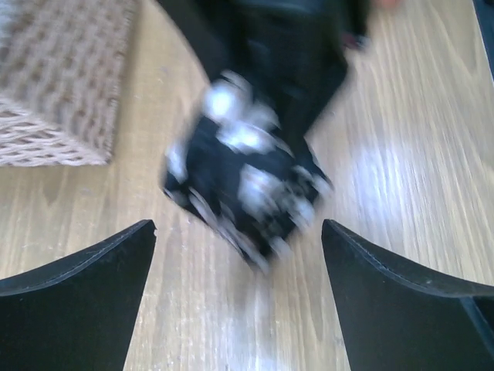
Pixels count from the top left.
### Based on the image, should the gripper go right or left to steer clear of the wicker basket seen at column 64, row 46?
right

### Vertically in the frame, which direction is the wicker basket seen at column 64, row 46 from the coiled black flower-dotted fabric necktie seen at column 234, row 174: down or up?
up

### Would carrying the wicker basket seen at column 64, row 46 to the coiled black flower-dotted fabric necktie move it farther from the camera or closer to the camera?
closer

